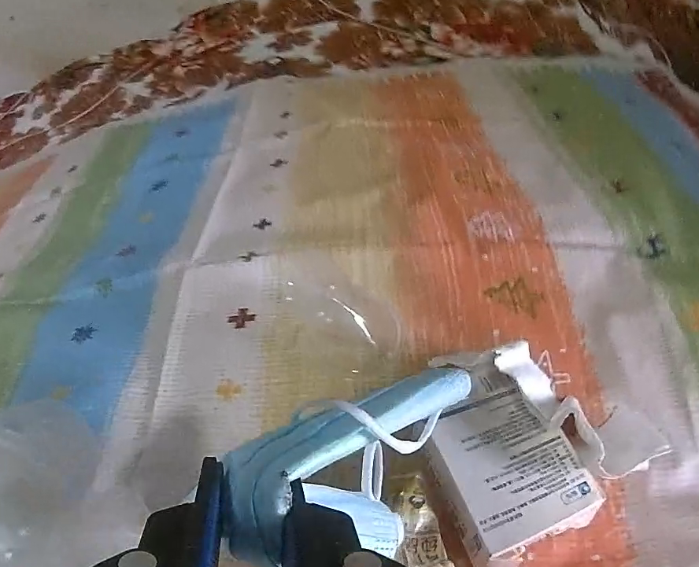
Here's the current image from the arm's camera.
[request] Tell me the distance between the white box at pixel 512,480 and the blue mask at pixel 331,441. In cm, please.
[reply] 13.4 centimeters
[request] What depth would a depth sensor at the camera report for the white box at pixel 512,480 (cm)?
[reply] 20.4 centimeters
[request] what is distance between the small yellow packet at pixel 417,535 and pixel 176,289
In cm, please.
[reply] 27.4 centimeters
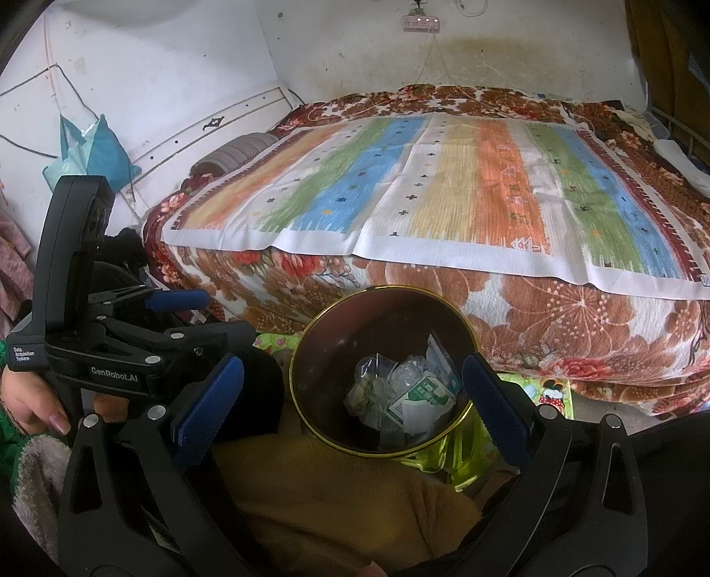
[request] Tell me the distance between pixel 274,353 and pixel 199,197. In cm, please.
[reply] 57.1 centimeters
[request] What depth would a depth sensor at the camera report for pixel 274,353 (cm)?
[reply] 62.2 centimeters
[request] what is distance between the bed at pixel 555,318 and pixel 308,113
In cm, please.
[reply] 153.4 centimeters
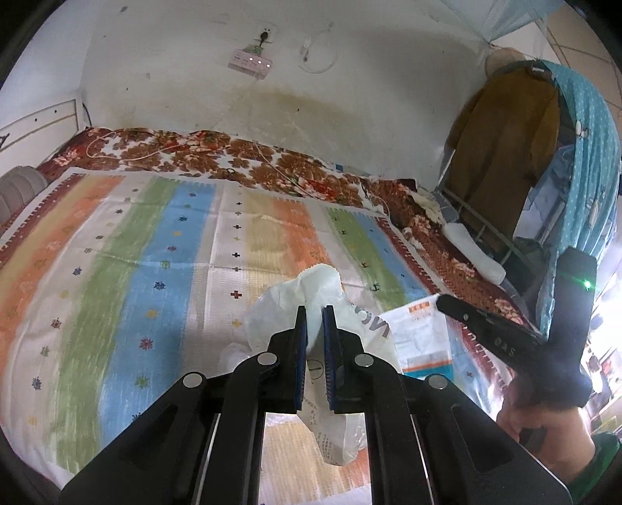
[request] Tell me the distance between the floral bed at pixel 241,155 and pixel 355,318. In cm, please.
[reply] 98.4 centimeters
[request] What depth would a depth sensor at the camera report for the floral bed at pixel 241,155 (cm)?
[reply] 93.0 centimeters
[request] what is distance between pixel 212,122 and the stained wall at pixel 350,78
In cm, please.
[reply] 66.9 centimeters
